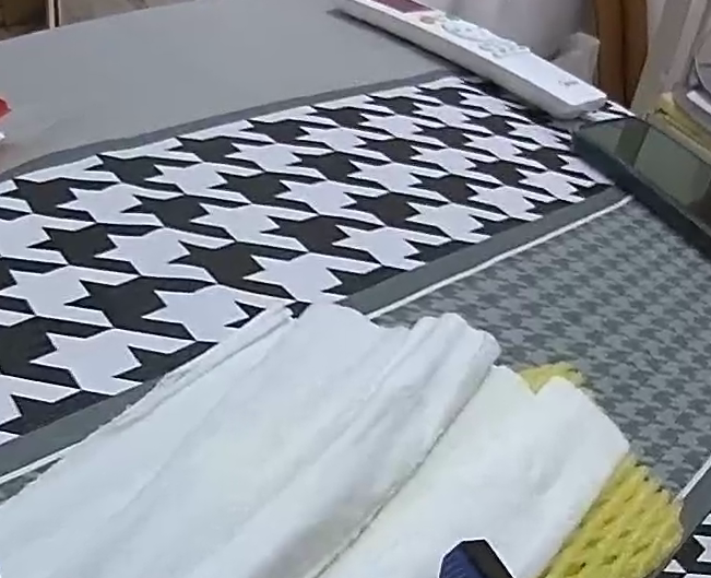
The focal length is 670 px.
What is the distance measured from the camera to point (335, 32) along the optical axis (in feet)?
1.332

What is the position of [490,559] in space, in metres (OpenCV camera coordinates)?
(0.024, 0.044, 0.105)

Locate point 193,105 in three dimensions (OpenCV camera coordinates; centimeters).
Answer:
(-7.2, -8.7, 30.0)

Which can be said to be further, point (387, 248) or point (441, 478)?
point (387, 248)

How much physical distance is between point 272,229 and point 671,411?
15.0cm

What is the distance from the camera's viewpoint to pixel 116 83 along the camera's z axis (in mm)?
309

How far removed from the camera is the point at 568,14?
6.725ft

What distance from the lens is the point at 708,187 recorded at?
31.4cm

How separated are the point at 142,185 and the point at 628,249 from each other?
0.656ft

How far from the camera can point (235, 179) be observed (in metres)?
0.256

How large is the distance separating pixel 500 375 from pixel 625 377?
6.5 centimetres

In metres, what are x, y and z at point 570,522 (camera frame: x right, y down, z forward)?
(0.052, 0.052, 0.144)

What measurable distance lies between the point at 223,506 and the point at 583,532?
0.281 feet

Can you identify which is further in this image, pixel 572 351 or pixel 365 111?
pixel 365 111

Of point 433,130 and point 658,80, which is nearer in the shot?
point 433,130

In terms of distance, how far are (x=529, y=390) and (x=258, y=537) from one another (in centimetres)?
8.7

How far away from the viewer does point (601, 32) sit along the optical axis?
2.026 metres

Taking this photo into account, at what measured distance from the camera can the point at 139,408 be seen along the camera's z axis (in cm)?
15.9

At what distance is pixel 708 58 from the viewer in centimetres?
139.2

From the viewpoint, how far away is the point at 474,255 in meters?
0.245

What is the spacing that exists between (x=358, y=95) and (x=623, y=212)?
14.2 cm

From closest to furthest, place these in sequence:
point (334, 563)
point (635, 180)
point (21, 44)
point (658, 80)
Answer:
point (334, 563)
point (635, 180)
point (21, 44)
point (658, 80)

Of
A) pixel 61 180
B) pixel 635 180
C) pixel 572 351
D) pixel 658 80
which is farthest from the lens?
pixel 658 80
